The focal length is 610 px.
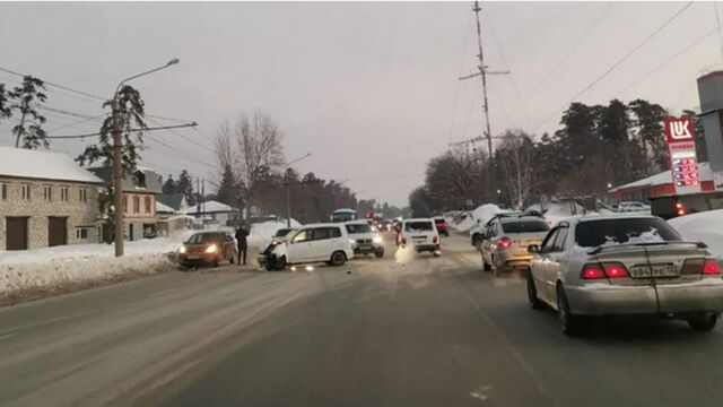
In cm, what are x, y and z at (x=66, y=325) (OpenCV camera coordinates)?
(-549, 226, 1140)

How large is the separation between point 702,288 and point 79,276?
19.5 m

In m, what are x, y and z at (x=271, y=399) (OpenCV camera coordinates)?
(-0.83, 1.82, 5.69)

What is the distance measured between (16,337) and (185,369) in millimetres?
4939

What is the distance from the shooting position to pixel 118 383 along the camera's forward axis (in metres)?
6.52

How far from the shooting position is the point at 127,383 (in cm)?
649

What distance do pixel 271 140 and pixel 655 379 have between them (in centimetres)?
6701

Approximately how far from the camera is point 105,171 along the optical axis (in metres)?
63.3

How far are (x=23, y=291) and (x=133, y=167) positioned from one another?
143 ft

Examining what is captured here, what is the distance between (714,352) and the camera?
7.05m

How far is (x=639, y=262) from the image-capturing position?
25.0ft

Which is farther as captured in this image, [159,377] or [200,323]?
[200,323]

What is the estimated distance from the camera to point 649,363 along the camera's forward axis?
6641 millimetres

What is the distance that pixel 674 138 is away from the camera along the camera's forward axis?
29.7 meters

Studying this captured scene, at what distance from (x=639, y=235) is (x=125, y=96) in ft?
177

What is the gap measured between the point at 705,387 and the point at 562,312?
109 inches

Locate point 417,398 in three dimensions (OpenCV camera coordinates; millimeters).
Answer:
(511, 1781, 5609)

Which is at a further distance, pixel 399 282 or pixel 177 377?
pixel 399 282

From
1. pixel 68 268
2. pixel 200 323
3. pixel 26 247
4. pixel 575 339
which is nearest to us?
pixel 575 339

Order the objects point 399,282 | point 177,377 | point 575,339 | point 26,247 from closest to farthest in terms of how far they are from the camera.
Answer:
point 177,377 < point 575,339 < point 399,282 < point 26,247

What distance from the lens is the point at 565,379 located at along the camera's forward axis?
6.09m

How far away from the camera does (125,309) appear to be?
13516 mm
